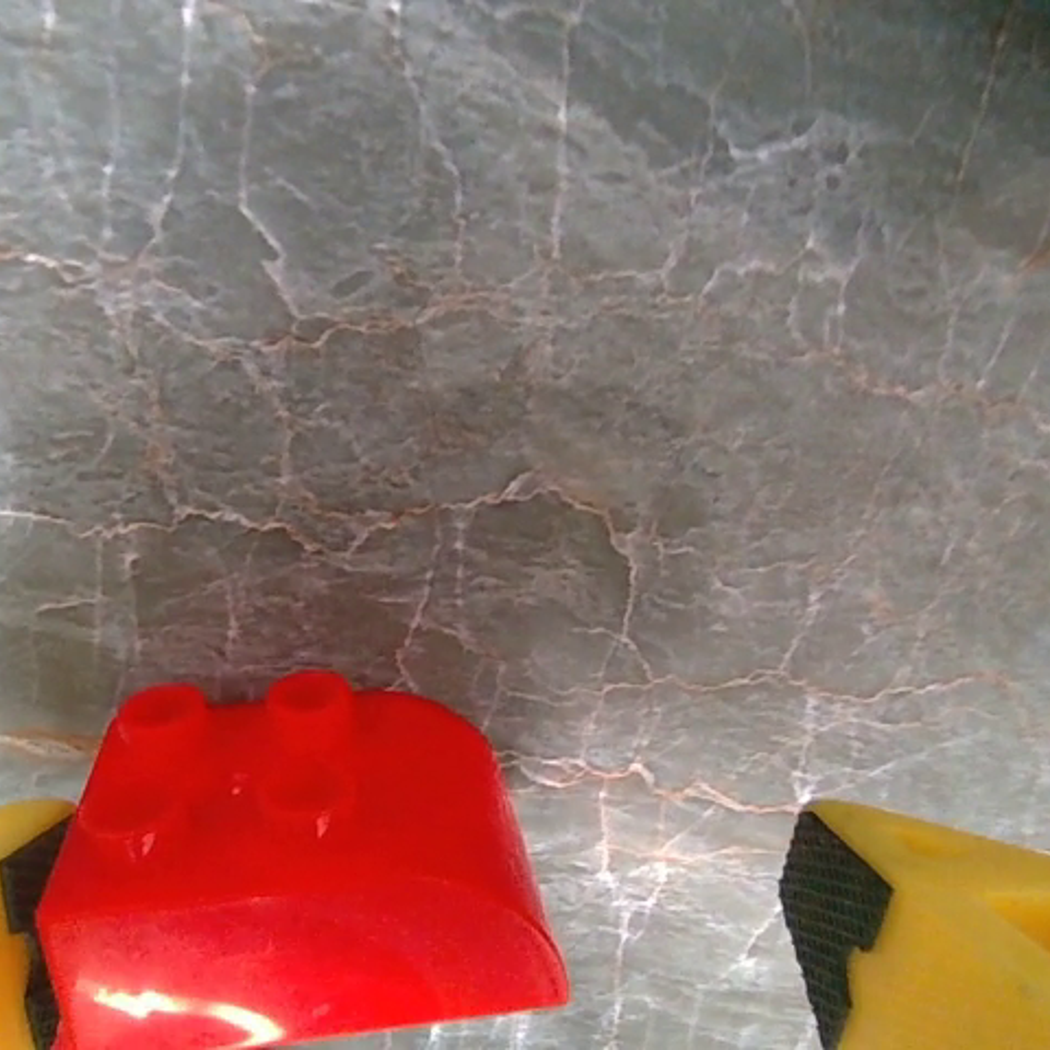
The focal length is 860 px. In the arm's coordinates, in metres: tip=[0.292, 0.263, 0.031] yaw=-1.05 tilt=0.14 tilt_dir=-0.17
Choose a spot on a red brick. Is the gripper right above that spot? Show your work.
Red brick: at (285, 862)
Where the gripper would land: (438, 839)
Offset right in the image ≈ -0.016 m
Offset up in the image ≈ 0.009 m, ignoring height (the point only appears below the landing spot because of the viewpoint)
Image right, in the arm's axes = (cos(yaw), sin(yaw)) = (cos(-1.05), sin(-1.05)) = (0.498, -0.867)
Image up, in the arm's axes = (-sin(yaw), cos(yaw)) = (0.867, 0.498)
Move = offset right × image right + offset up × image up = -0.016 × (0.498, -0.867) + 0.009 × (0.867, 0.498) = (0.000, 0.018) m
New position = tip + move = (0.292, 0.263) + (0.000, 0.018) = (0.292, 0.281) m
Distance to move = √(0.000² + 0.018²) = 0.018 m
Lined up (within 0.02 m)? 0.018 < 0.02, so yes
